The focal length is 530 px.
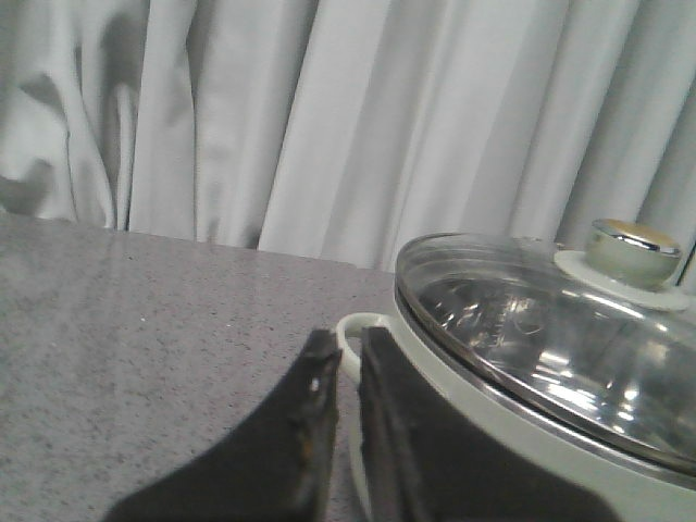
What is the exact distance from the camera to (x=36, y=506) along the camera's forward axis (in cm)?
28.1

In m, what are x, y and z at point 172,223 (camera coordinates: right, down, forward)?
(-0.217, -0.019, 0.662)

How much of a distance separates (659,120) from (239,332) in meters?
0.606

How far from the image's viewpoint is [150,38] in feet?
1.895

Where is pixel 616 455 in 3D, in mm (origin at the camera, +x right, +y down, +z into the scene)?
(100, 81, 203)

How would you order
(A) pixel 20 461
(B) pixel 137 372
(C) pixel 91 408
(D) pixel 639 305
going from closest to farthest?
(D) pixel 639 305
(A) pixel 20 461
(C) pixel 91 408
(B) pixel 137 372

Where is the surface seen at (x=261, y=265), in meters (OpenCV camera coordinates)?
(-0.105, 0.032, 0.646)

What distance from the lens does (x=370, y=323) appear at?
0.288 meters

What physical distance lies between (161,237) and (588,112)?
22.02 inches

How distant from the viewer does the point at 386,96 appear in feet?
2.113

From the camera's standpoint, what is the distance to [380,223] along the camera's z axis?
27.91 inches

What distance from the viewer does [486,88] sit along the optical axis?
2.115ft

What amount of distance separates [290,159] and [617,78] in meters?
0.447

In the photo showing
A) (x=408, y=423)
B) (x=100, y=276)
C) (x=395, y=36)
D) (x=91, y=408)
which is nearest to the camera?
(x=408, y=423)

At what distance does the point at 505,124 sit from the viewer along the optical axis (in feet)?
2.163

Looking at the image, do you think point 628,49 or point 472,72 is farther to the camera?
point 628,49

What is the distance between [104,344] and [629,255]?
0.379 meters

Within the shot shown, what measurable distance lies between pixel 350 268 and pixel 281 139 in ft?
0.615

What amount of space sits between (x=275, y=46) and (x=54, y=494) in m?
0.475

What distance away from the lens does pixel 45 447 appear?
31.9 centimetres

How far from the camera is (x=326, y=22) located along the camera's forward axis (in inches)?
23.73

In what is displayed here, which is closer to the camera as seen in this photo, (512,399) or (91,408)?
(512,399)
